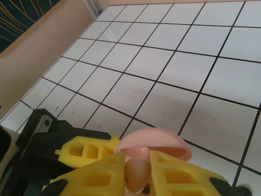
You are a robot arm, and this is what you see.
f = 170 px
Operator: What's the depth to the earbud at pixel column 136, row 176?
Robot: 0.08 m
Operator: Distance to the spot at column 219, row 75 exceeds distance to the spot at column 11, row 131 by how much?
Robot: 0.21 m
Operator: How far is the earbud at pixel column 136, row 176 to the spot at column 16, row 182?
Robot: 0.08 m
Operator: Can you tell me whether the spot at column 181, row 72 or the spot at column 58, row 40 is closer to the camera?
Robot: the spot at column 181, row 72
Operator: How much larger is the depth of the spot at column 216, row 135 than that of the spot at column 16, row 182?
Robot: 0.17 m
Operator: How far is the spot at column 6, row 142 from me, looking through this camera?
Robot: 0.12 m
Operator: How much is the distance from the spot at column 181, row 72 to the spot at column 6, row 142?
Robot: 0.34 m
